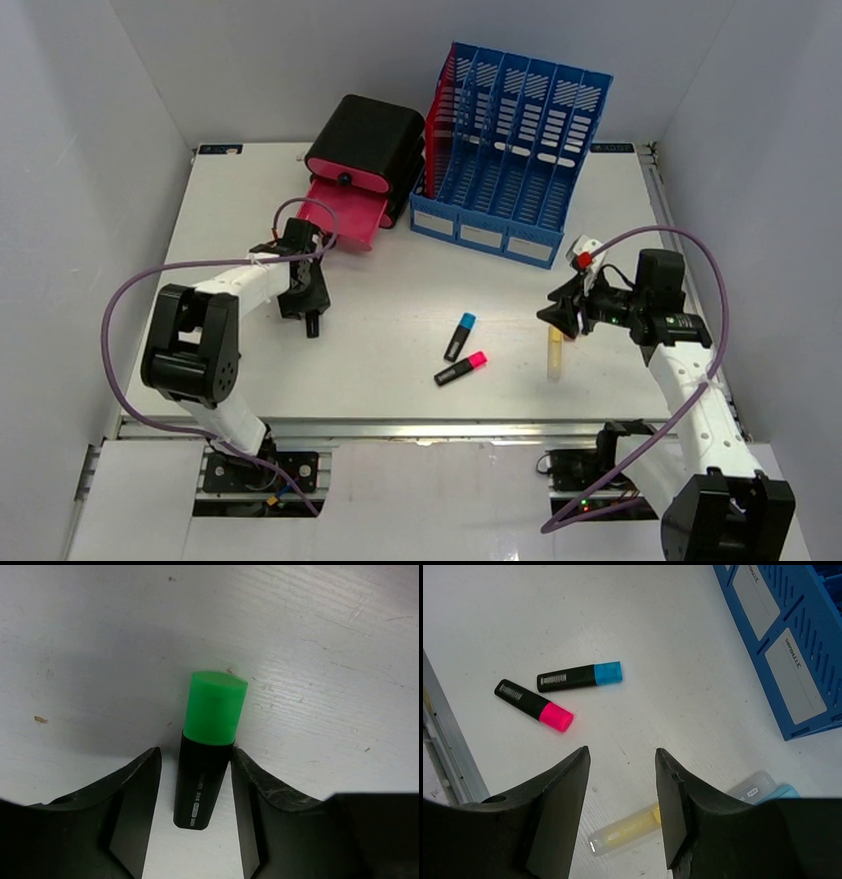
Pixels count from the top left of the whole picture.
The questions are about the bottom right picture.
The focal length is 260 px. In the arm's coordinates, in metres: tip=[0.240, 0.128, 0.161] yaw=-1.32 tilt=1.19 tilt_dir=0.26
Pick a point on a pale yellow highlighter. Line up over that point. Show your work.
Pale yellow highlighter: at (623, 832)
Where the gripper would land: (630, 778)
Error right in the image ≈ -0.008 m
Error up in the image ≈ -0.056 m
Image right, in the arm's axes = (cos(yaw), sin(yaw)) = (cos(-1.32), sin(-1.32)) = (0.248, -0.969)
Image up, in the arm's axes = (-sin(yaw), cos(yaw)) = (0.969, 0.248)
Move = error right × image right + error up × image up = -0.008 × (0.248, -0.969) + (-0.056) × (0.969, 0.248) = (-0.056, -0.006) m
Target = tip + move = (0.240, 0.128) + (-0.056, -0.006) = (0.184, 0.122) m
Length of the move = √((-0.056)² + (-0.006)²) = 0.056 m
Lined up before the move (within 0.02 m)? 0.056 ≥ 0.02, so no
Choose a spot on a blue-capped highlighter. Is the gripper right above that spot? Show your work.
Blue-capped highlighter: at (580, 675)
Where the gripper would land: (630, 778)
Error right in the image ≈ -0.061 m
Error up in the image ≈ 0.120 m
Image right, in the arm's axes = (cos(yaw), sin(yaw)) = (cos(-1.32), sin(-1.32)) = (0.248, -0.969)
Image up, in the arm's axes = (-sin(yaw), cos(yaw)) = (0.969, 0.248)
Move = error right × image right + error up × image up = -0.061 × (0.248, -0.969) + 0.120 × (0.969, 0.248) = (0.101, 0.089) m
Target = tip + move = (0.240, 0.128) + (0.101, 0.089) = (0.341, 0.217) m
Length of the move = √(0.101² + 0.089²) = 0.135 m
Lined up (within 0.02 m)? 0.135 ≥ 0.02, so no
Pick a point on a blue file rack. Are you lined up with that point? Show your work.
Blue file rack: at (790, 650)
Where the gripper would land: (630, 778)
Error right in the image ≈ 0.156 m
Error up in the image ≈ 0.116 m
Image right, in the arm's axes = (cos(yaw), sin(yaw)) = (cos(-1.32), sin(-1.32)) = (0.248, -0.969)
Image up, in the arm's axes = (-sin(yaw), cos(yaw)) = (0.969, 0.248)
Move = error right × image right + error up × image up = 0.156 × (0.248, -0.969) + 0.116 × (0.969, 0.248) = (0.151, -0.122) m
Target = tip + move = (0.240, 0.128) + (0.151, -0.122) = (0.391, 0.006) m
Length of the move = √(0.151² + (-0.122)²) = 0.194 m
Lined up (within 0.02 m)? 0.194 ≥ 0.02, so no
